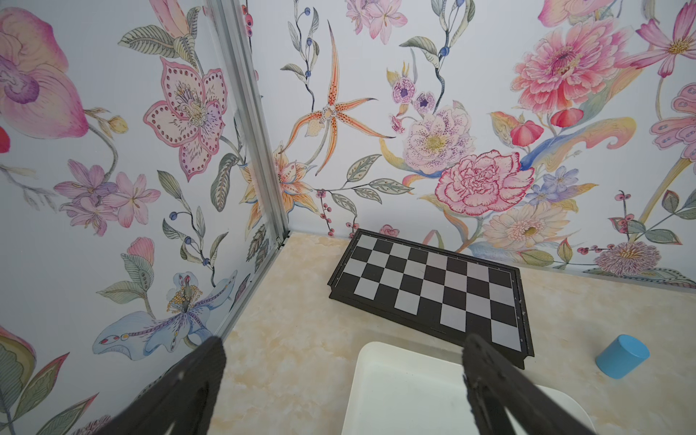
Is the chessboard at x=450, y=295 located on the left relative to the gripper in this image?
no
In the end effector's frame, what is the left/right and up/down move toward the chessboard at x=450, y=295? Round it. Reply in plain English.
To line the gripper up with the chessboard at x=450, y=295 in its own frame, it should move 0.18 metres right and 0.21 metres down.
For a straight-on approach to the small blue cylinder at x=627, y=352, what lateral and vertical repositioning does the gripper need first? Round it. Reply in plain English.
The lateral and vertical move bringing the gripper in line with the small blue cylinder at x=627, y=352 is 0.36 metres right and 0.20 metres down.
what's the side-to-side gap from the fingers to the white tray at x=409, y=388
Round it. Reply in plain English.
For the fingers to line up with the white tray at x=409, y=388, the hand should shift 0.09 metres right.
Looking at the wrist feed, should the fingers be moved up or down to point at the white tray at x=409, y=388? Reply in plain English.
Aiming the end effector at the white tray at x=409, y=388 requires, in the camera image, a move down.
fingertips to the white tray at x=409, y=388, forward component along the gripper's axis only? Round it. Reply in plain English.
Moving straight along its axis, the tool tip reaches the level of the white tray at x=409, y=388 after 0.13 metres.
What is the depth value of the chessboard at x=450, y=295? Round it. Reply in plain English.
The distance between the camera and the chessboard at x=450, y=295 comes out to 0.41 metres.
